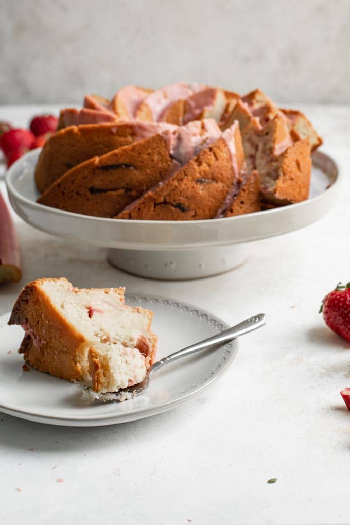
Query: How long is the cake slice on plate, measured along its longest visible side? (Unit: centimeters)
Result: 10.5
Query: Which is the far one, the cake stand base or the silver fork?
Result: cake stand base
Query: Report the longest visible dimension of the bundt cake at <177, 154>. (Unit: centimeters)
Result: 23.9
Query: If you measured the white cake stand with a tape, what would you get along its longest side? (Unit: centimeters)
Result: 25.2
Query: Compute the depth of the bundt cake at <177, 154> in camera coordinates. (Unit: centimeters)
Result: 88.4
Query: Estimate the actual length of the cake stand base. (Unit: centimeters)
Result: 11.8
